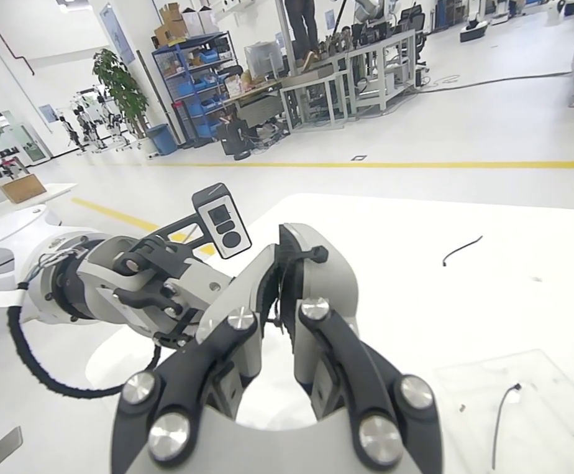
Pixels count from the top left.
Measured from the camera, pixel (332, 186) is 236.9 centimeters away.
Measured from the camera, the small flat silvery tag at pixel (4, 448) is 106.6 centimeters away.
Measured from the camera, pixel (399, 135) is 297.9 centimeters away.
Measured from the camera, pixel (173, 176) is 385.8 centimeters away.
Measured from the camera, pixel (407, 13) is 386.6 centimeters away.
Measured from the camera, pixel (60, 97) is 556.8 centimeters away.
